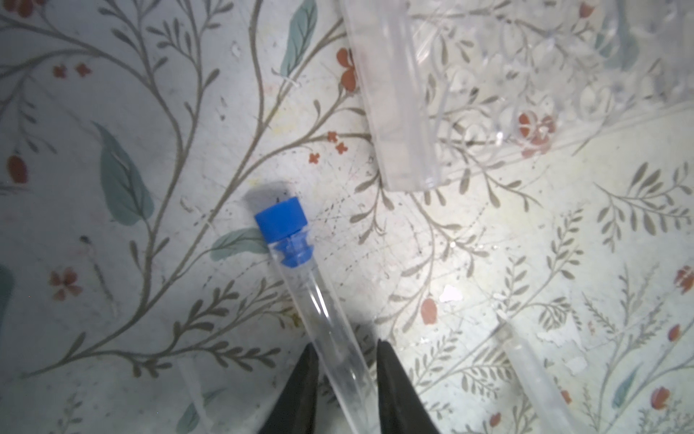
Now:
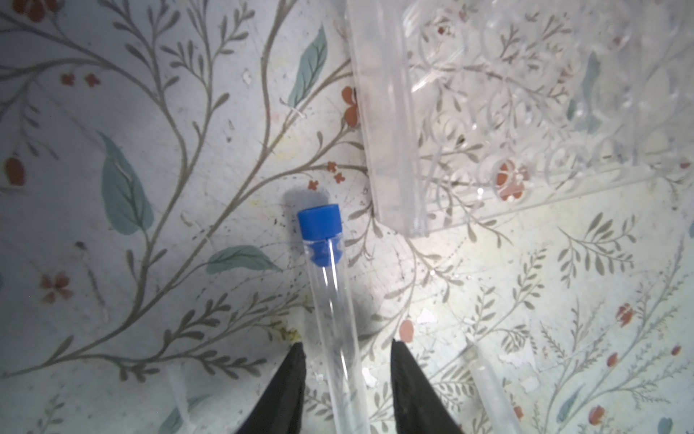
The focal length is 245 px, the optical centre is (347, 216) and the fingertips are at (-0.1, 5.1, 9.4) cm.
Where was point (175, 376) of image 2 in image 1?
[188, 370]
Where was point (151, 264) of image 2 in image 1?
[155, 254]
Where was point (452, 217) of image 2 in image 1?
[469, 181]
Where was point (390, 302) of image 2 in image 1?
[409, 280]
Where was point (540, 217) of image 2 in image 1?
[573, 173]
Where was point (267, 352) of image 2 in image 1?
[280, 340]
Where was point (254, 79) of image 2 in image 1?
[243, 51]
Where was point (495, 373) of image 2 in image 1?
[535, 353]
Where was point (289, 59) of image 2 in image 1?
[278, 26]
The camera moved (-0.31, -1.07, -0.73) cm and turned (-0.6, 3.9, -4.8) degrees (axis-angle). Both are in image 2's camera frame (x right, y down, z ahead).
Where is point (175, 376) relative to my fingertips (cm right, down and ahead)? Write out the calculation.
Match in image 1: (188, 370)
Lens distortion: small
Without the rotation = (188, 370) rotated by (0.6, -3.9, 4.8) degrees = (151, 359)
Parallax in x = 151 - 175 = -24 px
Pixels from centre = 151 - 347 = -196 px
Depth = (focal length · move right - pixels from centre · move ahead) / parallax = (245 · (-0.31) - (-196) · (-0.73)) / (-24) = (-75.95 - 143.08) / (-24) = -219.03 / (-24) = 9.1 cm
Right of the camera ≈ -6.4 cm
Down from the camera ≈ 5.6 cm
Offset = (right, down, depth) - fingertips = (-6.4, 5.6, 9.1) - (-0.1, 5.1, 9.4) = (-6.3, 0.5, -0.3) cm
Would the fingertips close on that exact spot? no
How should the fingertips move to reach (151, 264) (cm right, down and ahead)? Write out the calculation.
Match in image 1: (155, 254)
Lens distortion: small
Without the rotation = (155, 254) rotated by (0.6, -3.9, 4.8) degrees = (124, 236)
Parallax in y = 236 - 264 = -28 px
Pixels from centre = 236 - 216 = 20 px
Depth = (focal length · move down - pixels from centre · move ahead) / parallax = (245 · (-1.07) - 20 · (-0.73)) / (-28) = (-262.15 - (-14.6)) / (-28) = -247.55 / (-28) = 8.8 cm
Right of the camera = (x - centre x) · depth / focal length = (151 - 347) · 8.8 / 245 = -7.0 cm
Down from the camera = (y - centre y) · depth / focal length = (264 - 216) · 8.8 / 245 = 1.7 cm
Offset = (right, down, depth) - fingertips = (-7.0, 1.7, 8.8) - (-0.1, 5.1, 9.4) = (-6.9, -3.4, -0.6) cm
Would the fingertips close on that exact spot? no
